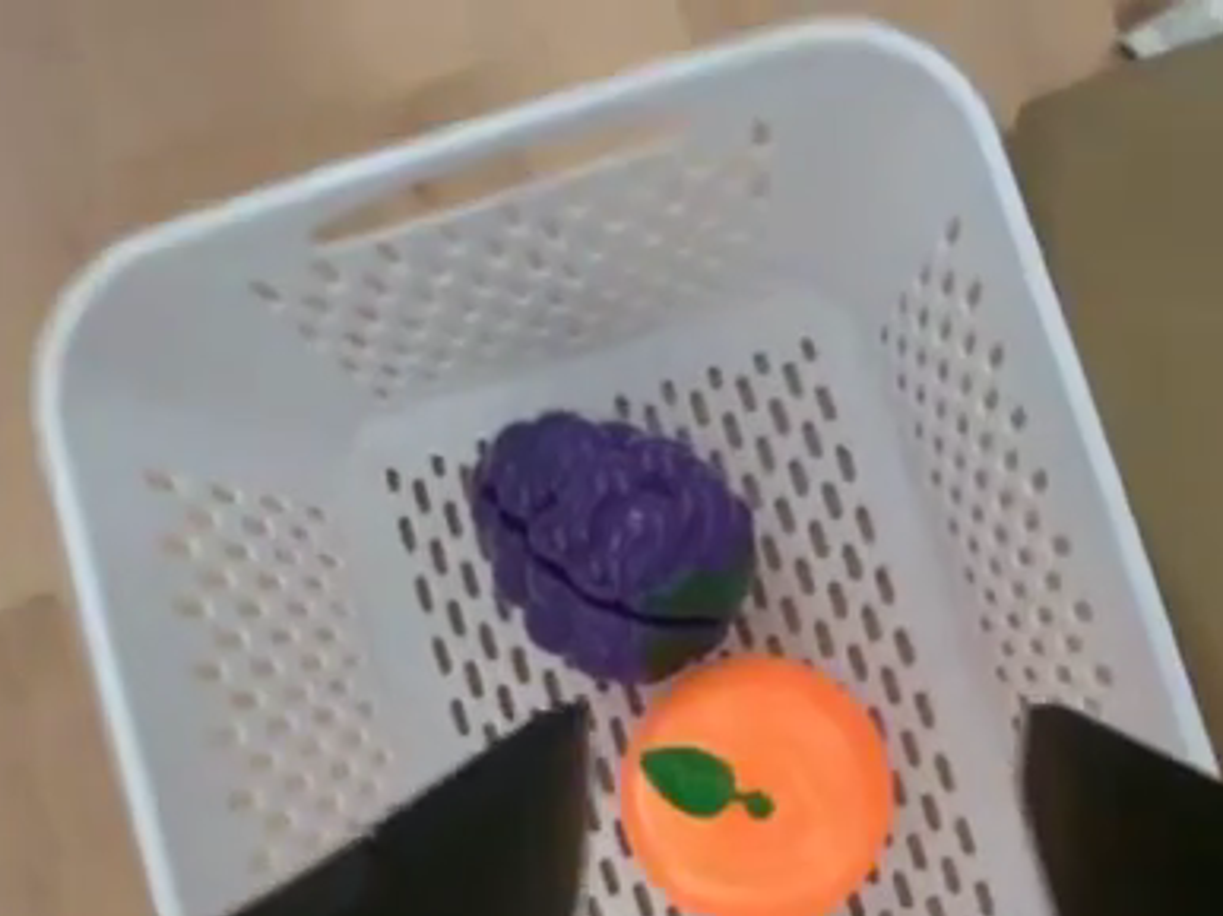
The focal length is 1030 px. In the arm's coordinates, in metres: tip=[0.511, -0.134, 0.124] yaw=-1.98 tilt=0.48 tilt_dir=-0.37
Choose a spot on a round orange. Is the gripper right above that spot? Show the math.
Round orange: pixel (758, 793)
Where the gripper would land: (791, 741)
Offset right in the picture ≈ -0.006 m
Offset up in the picture ≈ -0.009 m
Picture right, in the arm's axes = (cos(yaw), sin(yaw)) = (cos(-1.98), sin(-1.98)) = (-0.398, -0.917)
Picture up, in the arm's axes = (-sin(yaw), cos(yaw)) = (0.917, -0.398)
Move = offset right × picture right + offset up × picture up = -0.006 × (-0.398, -0.917) + (-0.009) × (0.917, -0.398) = (-0.006, 0.009) m
Goal = tip + move = (0.511, -0.134) + (-0.006, 0.009) = (0.505, -0.125) m
Length of the move = √((-0.006)² + 0.009²) = 0.011 m
Lined up (within 0.02 m)? 0.011 < 0.02, so yes
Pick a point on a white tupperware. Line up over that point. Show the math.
White tupperware: pixel (147, 603)
Where the gripper would land: (791, 741)
Offset right in the picture ≈ -0.100 m
Offset up in the picture ≈ 0.022 m
Picture right, in the arm's axes = (cos(yaw), sin(yaw)) = (cos(-1.98), sin(-1.98)) = (-0.398, -0.917)
Picture up, in the arm's axes = (-sin(yaw), cos(yaw)) = (0.917, -0.398)
Move = offset right × picture right + offset up × picture up = -0.100 × (-0.398, -0.917) + 0.022 × (0.917, -0.398) = (0.060, 0.083) m
Goal = tip + move = (0.511, -0.134) + (0.060, 0.083) = (0.571, -0.051) m
Length of the move = √(0.060² + 0.083²) = 0.102 m
Lined up already (within 0.02 m)? 0.102 ≥ 0.02, so no
